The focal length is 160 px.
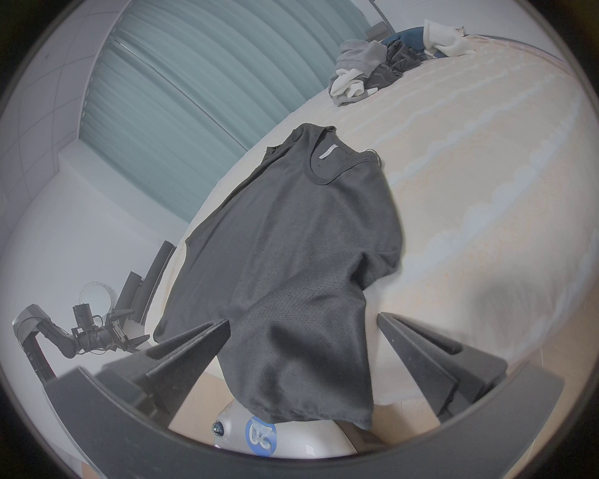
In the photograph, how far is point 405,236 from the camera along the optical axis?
9.5 cm

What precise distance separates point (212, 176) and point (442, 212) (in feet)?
7.07

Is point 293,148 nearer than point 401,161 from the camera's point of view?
No

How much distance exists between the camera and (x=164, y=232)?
6.465 feet

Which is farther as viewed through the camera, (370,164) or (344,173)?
(344,173)

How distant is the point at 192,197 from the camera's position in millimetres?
1982

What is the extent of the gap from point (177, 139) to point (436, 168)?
2165 millimetres

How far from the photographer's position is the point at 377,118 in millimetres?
201

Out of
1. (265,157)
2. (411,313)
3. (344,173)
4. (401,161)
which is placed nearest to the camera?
(411,313)

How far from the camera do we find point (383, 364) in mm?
68

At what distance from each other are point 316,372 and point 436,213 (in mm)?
124

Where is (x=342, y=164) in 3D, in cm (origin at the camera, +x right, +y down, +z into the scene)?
(5.2, -8.9, 17.8)

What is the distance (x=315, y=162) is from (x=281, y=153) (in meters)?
0.18

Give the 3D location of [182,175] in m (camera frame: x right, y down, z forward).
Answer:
(-1.467, -0.813, 1.695)

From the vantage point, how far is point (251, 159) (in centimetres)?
71.4

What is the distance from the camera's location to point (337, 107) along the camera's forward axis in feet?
1.17

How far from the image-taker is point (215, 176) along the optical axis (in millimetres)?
1761

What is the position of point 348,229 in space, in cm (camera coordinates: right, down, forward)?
(3.9, -0.7, 12.2)

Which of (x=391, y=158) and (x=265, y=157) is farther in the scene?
(x=265, y=157)

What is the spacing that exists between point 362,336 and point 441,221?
85 millimetres

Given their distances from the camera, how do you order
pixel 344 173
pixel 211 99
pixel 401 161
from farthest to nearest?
pixel 211 99, pixel 344 173, pixel 401 161

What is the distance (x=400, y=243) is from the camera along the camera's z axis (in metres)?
0.09

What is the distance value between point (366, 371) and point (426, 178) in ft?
0.46
